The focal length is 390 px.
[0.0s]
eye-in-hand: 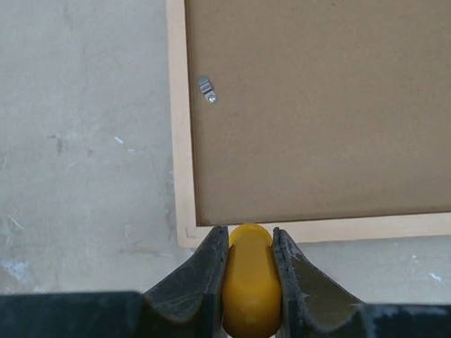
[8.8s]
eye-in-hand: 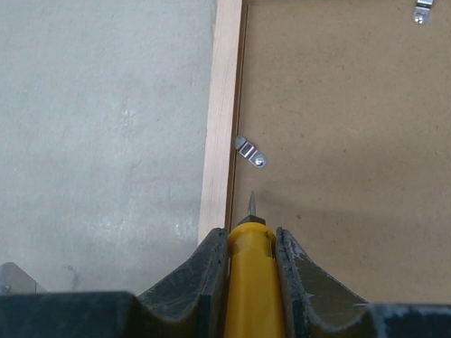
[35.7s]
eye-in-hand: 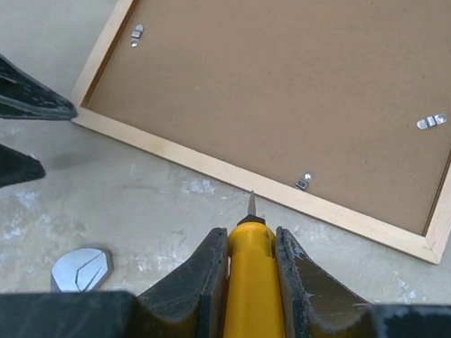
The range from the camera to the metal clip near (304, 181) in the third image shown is 308 mm.
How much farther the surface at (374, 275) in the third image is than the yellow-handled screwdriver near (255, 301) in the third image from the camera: 187 mm.
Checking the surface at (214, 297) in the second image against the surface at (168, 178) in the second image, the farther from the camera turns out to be the surface at (168, 178) in the second image.
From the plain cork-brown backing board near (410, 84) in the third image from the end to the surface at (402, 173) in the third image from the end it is 62 mm.
